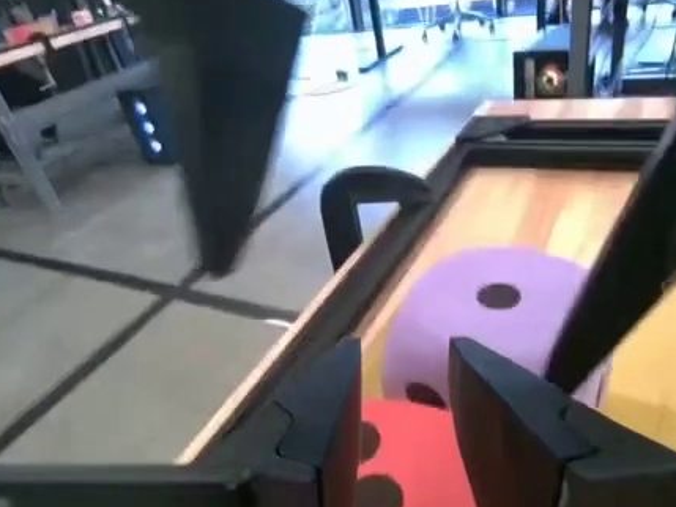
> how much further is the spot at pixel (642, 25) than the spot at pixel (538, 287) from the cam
93.5 in
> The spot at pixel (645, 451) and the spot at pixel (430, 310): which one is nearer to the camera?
the spot at pixel (645, 451)
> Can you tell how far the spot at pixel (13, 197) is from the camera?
137.1 in
